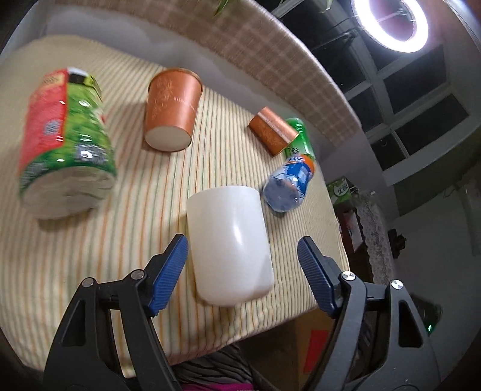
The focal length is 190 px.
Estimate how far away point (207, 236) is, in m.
0.14
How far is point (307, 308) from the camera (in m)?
0.26
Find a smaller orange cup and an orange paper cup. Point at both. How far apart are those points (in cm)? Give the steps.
Smaller orange cup: at (272, 130), depth ≈ 33.2 cm
Orange paper cup: at (173, 109), depth ≈ 16.5 cm
Difference across the image ≈ 13.1 cm
Depth difference = 33.2 - 16.5 = 16.7 cm
Distance = √(difference across the image² + depth difference²) = √(13.1² + 16.7²) = 21.2 cm
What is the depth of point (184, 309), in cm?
14.3
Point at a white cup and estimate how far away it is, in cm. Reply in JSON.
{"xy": [229, 244], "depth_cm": 13.5}
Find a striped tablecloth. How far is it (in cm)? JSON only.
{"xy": [126, 210], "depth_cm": 14.8}
